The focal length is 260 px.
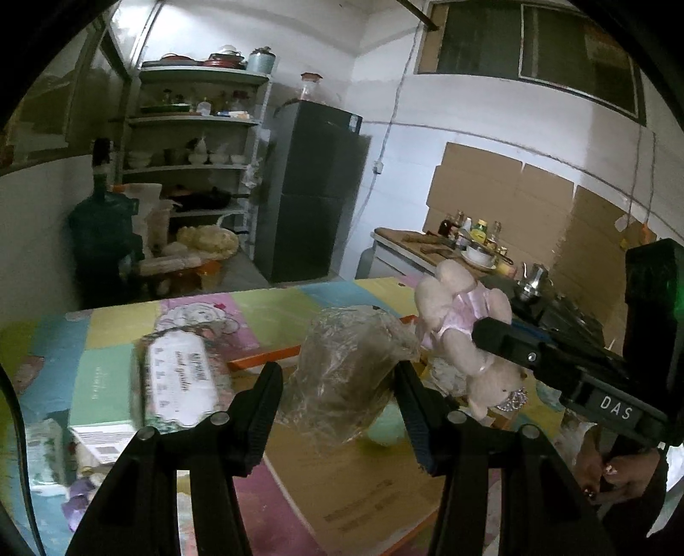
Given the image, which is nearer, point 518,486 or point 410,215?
point 518,486

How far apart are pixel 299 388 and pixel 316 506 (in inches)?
5.70

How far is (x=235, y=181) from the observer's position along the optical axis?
1.87 metres

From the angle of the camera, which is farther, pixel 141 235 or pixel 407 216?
pixel 407 216

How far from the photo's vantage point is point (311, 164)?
1.74m

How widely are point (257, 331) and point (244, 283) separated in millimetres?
738

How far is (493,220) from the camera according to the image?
128.7 cm

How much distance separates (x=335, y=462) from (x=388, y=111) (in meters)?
2.29

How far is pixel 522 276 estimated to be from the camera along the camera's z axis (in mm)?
1208

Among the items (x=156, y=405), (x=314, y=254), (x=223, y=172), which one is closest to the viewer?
(x=156, y=405)

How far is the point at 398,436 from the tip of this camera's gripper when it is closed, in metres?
0.13

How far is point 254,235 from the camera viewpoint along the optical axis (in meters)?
2.20

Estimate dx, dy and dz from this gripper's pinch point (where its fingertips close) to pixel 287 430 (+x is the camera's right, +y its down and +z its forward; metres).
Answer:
(-0.050, 0.092, 0.096)

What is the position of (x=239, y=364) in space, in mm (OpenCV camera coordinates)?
(-105, 68, 253)

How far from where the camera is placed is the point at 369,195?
2070 millimetres

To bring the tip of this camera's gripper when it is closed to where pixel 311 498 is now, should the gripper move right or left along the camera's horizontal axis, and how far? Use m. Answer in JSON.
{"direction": "left", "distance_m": 0.023}

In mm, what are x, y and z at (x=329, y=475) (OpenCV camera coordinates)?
(-9, 157, 194)

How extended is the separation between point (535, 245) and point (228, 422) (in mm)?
1548

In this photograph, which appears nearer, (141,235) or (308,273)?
(141,235)

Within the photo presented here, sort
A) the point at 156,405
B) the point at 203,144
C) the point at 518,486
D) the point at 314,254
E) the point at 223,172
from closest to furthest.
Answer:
1. the point at 518,486
2. the point at 156,405
3. the point at 203,144
4. the point at 223,172
5. the point at 314,254

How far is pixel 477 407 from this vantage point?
0.15m

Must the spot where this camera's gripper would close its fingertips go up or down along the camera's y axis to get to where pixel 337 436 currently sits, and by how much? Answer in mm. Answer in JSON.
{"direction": "down", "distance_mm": 21}

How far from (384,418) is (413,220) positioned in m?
1.77

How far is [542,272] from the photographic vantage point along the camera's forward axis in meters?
1.03

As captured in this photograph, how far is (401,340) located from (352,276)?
2.31 meters

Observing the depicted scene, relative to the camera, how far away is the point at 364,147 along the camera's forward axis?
2000 mm

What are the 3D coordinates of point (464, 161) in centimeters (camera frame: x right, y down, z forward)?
(78.0, -85.3, 134.2)
